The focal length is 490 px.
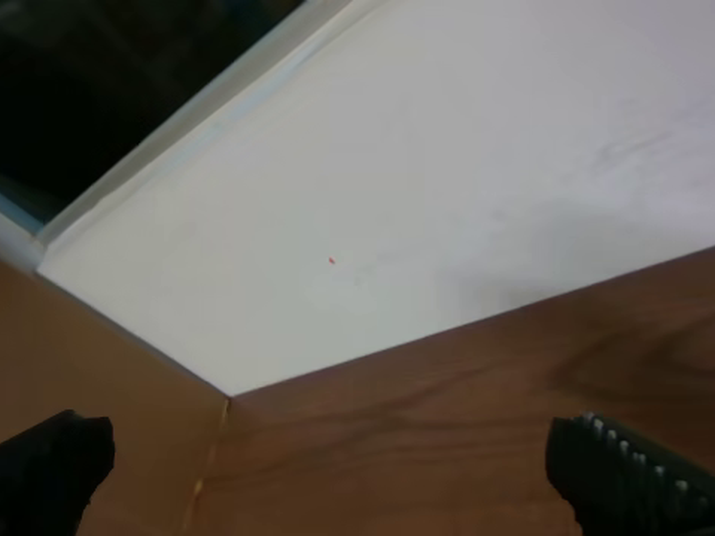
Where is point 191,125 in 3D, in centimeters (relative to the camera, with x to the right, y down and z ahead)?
(-15.6, -13.3, 44.4)

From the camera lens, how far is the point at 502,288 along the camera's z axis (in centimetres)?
53.4

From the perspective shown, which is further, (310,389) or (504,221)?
(310,389)

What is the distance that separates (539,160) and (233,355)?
1.609ft

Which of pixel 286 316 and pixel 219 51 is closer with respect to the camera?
pixel 219 51

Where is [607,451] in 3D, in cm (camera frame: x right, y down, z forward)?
(4.0, 2.9, 7.9)

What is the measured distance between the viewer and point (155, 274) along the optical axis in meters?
0.586

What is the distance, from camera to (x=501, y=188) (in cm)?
44.1

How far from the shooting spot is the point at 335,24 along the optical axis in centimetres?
36.1

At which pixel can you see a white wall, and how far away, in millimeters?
(450, 194), 452 millimeters

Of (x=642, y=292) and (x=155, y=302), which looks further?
(x=155, y=302)

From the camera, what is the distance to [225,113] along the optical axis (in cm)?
42.2

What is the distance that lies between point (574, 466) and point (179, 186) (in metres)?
0.467

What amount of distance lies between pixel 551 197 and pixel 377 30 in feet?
0.698

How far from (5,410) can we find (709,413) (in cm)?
69.4

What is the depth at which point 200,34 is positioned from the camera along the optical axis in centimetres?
44.2

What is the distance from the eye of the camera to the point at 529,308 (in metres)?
0.543

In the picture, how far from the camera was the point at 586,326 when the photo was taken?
19.26 inches
